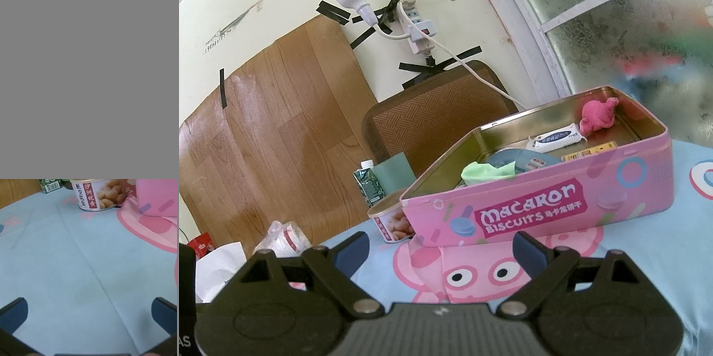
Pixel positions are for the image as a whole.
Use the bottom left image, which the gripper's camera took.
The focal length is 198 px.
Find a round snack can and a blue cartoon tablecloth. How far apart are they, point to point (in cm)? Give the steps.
Round snack can: at (97, 186), depth ≈ 27.4 cm
Blue cartoon tablecloth: at (74, 251), depth ≈ 23.8 cm
Difference in the image plane ≈ 9.8 cm
Depth difference = 27.4 − 23.8 = 3.6 cm
Straight-line distance = √(difference in the image plane² + depth difference²) = √(9.8² + 3.6²) = 10.4 cm
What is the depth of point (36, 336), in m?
0.162
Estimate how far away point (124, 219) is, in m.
0.261
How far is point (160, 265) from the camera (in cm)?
19.1
